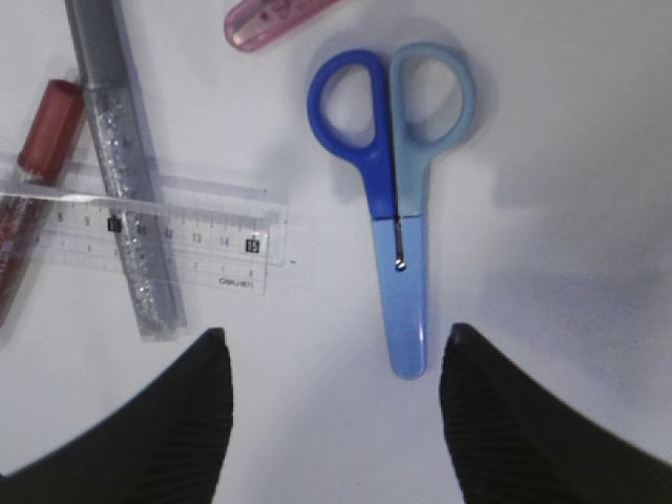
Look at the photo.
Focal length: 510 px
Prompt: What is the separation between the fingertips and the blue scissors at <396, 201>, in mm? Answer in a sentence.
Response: That's about 71 millimeters.

